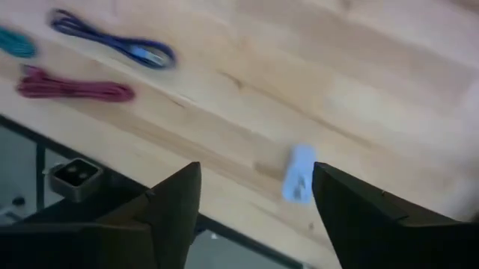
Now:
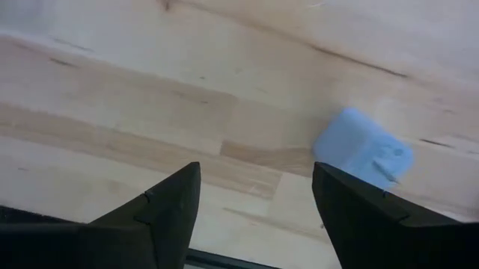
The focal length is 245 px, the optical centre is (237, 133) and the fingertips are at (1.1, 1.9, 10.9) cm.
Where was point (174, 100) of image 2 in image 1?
[232, 133]
